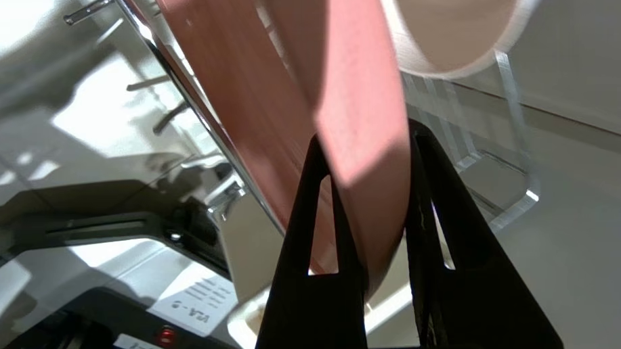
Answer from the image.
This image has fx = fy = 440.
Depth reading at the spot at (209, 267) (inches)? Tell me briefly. I'd say 24.5 inches.
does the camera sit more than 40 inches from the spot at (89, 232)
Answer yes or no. No.
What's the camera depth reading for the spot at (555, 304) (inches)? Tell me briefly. 10.9 inches or so.
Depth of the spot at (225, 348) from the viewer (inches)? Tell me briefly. Its depth is about 27.0 inches.
